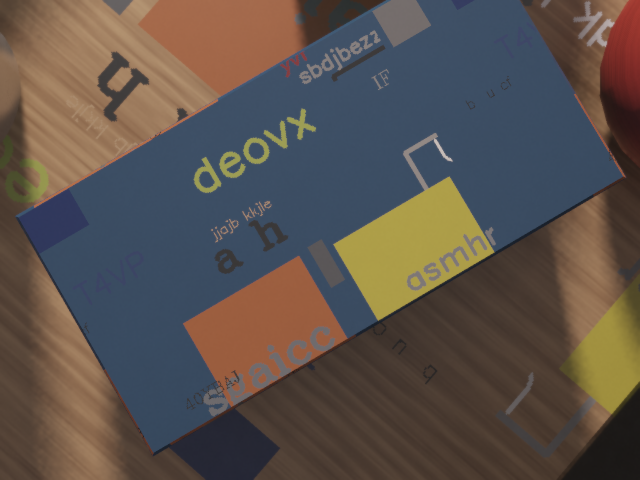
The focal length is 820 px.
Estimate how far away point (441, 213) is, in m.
0.199
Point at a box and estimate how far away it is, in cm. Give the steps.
Location: (315, 204)
Opposite edges: (84, 335), (555, 61)
Apparent size = √((555 − 84)² + (335 − 61)²) = 545 px
True size ≈ 13.2 cm
Depth = focal length × true size / apparent size = 820 × 13.2 / 545 = 19.9 cm
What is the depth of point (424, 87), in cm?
20.1
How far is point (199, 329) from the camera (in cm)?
19.9
